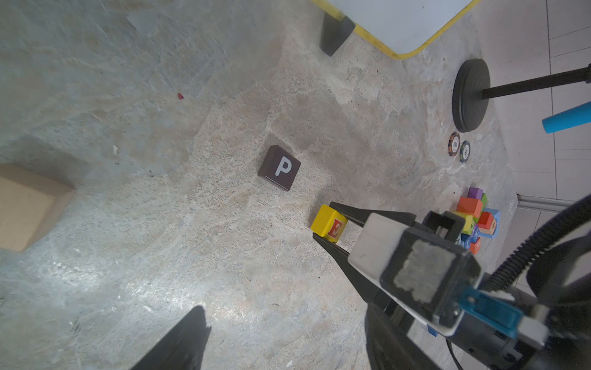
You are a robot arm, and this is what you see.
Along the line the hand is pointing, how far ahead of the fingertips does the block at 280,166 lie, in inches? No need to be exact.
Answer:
4
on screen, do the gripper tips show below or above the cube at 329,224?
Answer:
below
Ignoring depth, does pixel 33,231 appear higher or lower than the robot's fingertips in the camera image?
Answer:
higher
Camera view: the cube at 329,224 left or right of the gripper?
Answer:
right
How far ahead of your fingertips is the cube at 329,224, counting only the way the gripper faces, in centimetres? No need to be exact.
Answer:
11
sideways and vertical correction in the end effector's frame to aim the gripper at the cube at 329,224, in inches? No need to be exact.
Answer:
2 to the right, 1 down
